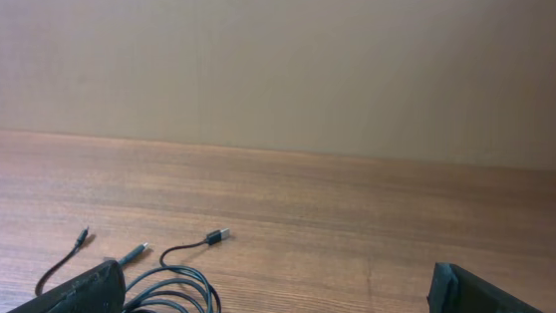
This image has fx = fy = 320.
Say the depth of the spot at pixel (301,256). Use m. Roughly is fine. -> Approximately 0.37 m
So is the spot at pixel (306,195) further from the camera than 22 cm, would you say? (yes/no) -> Yes
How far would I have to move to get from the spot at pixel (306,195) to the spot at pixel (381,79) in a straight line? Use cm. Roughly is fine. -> Approximately 25 cm
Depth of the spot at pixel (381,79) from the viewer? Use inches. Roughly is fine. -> Approximately 22 in
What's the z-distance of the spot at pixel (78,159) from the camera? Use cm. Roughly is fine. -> Approximately 57 cm
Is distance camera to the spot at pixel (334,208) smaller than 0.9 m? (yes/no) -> Yes
